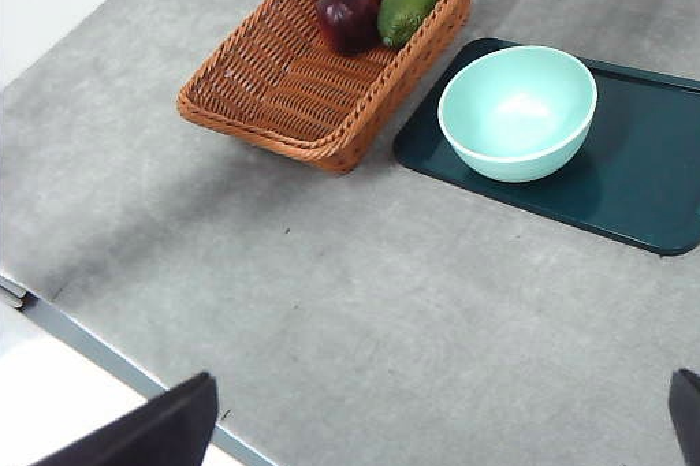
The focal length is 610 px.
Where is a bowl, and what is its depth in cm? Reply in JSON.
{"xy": [518, 111], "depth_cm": 51.4}
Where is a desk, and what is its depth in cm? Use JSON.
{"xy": [473, 327], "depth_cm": 43.5}
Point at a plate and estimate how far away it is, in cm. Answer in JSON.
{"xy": [665, 176], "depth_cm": 46.4}
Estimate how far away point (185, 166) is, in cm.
59.7
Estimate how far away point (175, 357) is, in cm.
47.7
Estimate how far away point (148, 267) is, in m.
0.535
